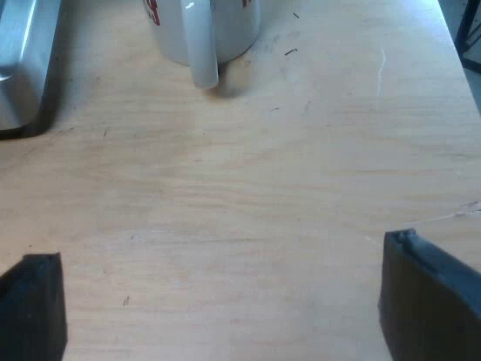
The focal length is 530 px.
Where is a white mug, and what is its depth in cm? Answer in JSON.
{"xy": [202, 3], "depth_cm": 29.8}
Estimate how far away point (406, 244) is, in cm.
9.9
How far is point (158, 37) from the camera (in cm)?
37.3
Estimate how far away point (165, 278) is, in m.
0.293
